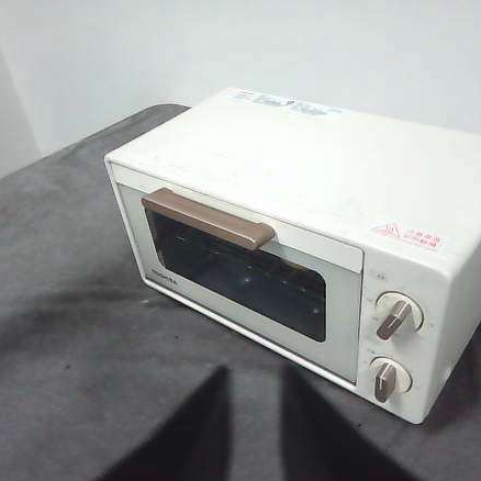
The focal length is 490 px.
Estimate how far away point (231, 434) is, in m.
0.477
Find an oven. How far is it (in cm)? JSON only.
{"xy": [355, 166], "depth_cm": 44.8}
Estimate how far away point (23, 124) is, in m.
1.546
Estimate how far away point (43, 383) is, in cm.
54.3
